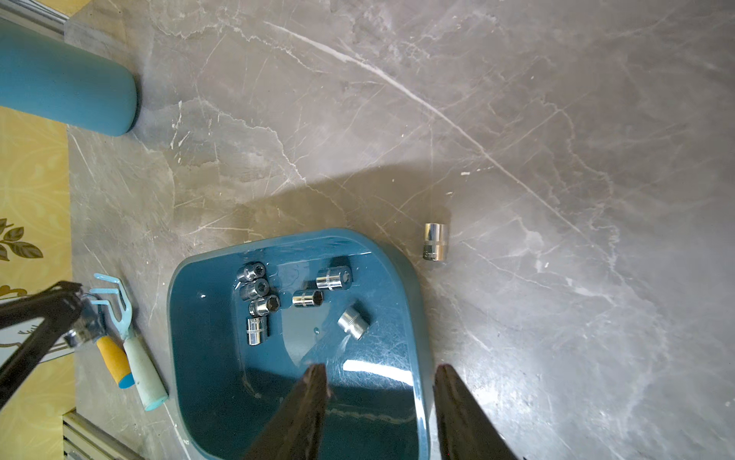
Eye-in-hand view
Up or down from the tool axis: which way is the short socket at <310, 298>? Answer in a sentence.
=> It's down in the gripper's frame.
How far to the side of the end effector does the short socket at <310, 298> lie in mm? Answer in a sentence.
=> I'd say 59 millimetres to the left.
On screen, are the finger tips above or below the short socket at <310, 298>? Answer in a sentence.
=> In the image, the finger tips are below the short socket at <310, 298>.
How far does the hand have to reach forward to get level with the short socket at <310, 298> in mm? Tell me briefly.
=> 127 millimetres ahead.
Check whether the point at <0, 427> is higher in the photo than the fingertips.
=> No.
